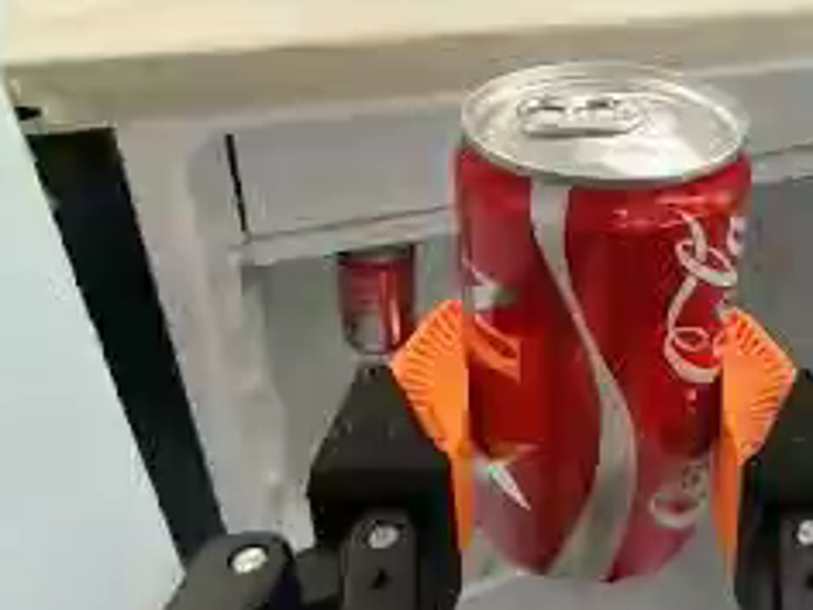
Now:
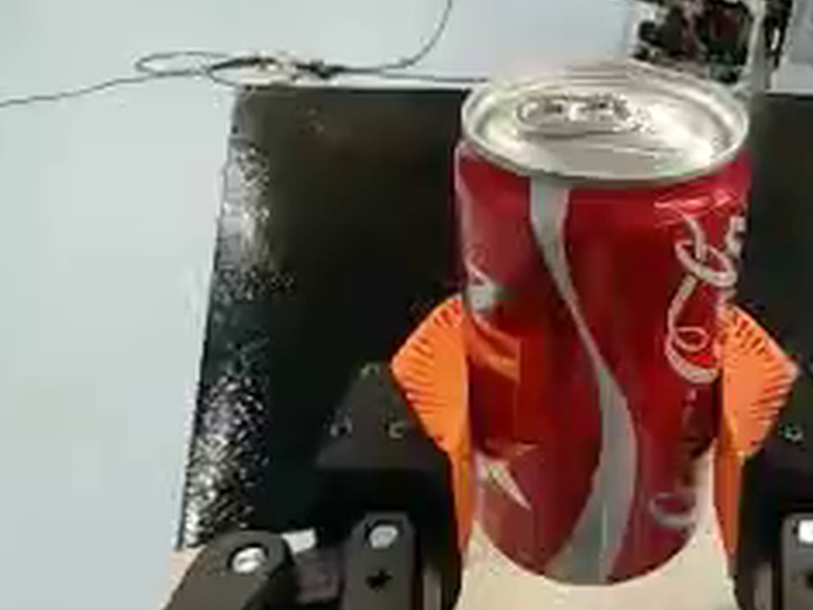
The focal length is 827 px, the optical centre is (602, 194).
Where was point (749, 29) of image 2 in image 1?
out of view
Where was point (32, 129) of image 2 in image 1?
out of view
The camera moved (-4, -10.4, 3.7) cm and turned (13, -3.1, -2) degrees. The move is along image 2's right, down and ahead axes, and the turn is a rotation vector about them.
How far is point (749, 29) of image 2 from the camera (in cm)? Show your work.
Same point in image 1: out of view, so can't triangulate
Depth ≈ 294.7 cm
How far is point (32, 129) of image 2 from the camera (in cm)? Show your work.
Same point in image 1: out of view, so can't triangulate
Depth ≈ 207.4 cm
